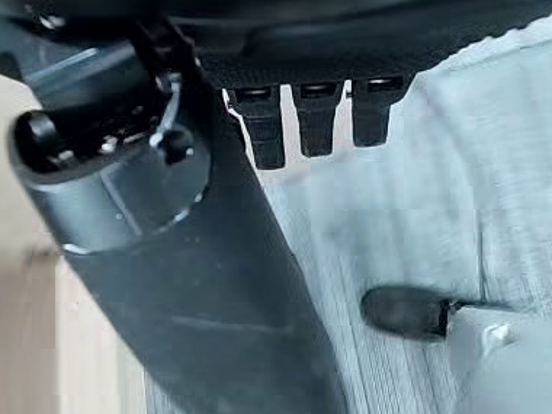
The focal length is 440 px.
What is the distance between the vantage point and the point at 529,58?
60.3cm

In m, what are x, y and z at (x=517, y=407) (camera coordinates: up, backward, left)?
(-0.099, -0.223, -0.120)

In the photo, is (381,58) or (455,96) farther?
(455,96)

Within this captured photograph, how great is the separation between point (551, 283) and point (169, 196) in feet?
1.998

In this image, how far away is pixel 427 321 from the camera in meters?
0.566

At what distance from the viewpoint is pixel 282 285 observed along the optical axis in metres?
0.090

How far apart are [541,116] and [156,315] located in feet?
2.112

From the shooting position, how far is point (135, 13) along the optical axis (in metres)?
0.054

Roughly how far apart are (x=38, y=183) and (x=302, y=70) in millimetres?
43

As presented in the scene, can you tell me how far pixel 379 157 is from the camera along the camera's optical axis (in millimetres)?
639

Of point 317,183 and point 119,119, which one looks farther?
point 317,183

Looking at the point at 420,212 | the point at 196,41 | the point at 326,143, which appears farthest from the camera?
the point at 420,212

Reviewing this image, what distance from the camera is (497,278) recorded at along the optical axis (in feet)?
1.873

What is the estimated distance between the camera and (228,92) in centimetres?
8.9

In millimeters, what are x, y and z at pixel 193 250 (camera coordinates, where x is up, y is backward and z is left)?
(-7, -75, 14)

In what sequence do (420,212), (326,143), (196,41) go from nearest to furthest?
(196,41), (326,143), (420,212)

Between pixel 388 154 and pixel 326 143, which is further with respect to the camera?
pixel 388 154

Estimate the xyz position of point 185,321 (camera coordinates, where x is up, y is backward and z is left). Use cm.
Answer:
(-2.1, -8.1, 1.7)

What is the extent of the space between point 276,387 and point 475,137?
593mm

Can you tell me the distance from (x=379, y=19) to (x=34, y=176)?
2.04 inches

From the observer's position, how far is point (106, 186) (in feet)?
0.204

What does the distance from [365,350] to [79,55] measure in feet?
1.921

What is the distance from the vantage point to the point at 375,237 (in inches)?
24.43
